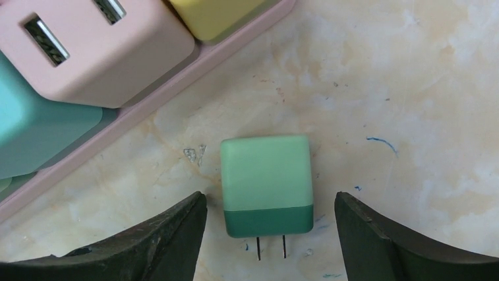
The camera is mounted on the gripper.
A scan reads the image's pixels row by row starting from the bottom. Which does it reach first, the plug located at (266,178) or the pink charger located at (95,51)?
the plug

After mirroring the image top-to-bottom, which would appear higher, the plug or the pink charger?
the plug

To find the plug in the image after spotting the pink charger, should I look left or right?
right

If a tool sits on the left side of the pink charger in the camera's view and pushes it sideways, will the pink charger move away from the gripper?
no

